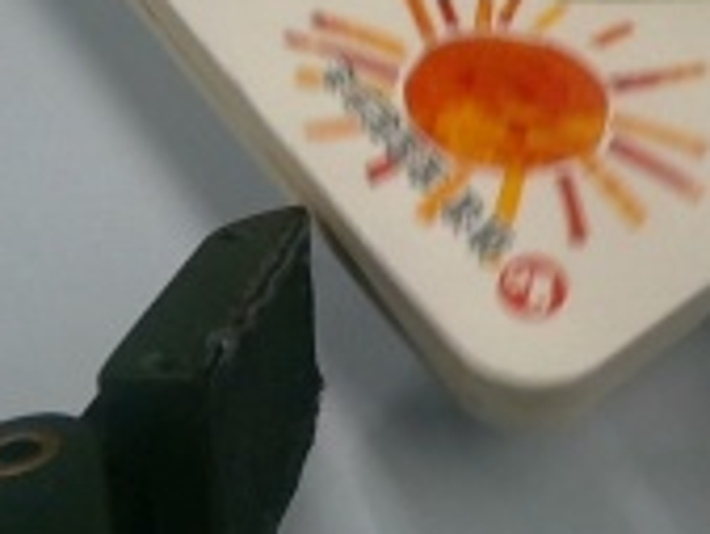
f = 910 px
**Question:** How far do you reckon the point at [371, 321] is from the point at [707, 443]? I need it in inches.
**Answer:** 1.8

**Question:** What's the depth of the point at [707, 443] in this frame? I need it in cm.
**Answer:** 10.7

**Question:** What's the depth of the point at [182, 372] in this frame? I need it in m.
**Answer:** 0.069

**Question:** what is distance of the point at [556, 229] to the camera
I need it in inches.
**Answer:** 3.5

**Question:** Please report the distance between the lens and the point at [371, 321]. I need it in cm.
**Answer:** 12.4

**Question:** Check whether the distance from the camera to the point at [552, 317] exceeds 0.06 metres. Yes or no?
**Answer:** yes

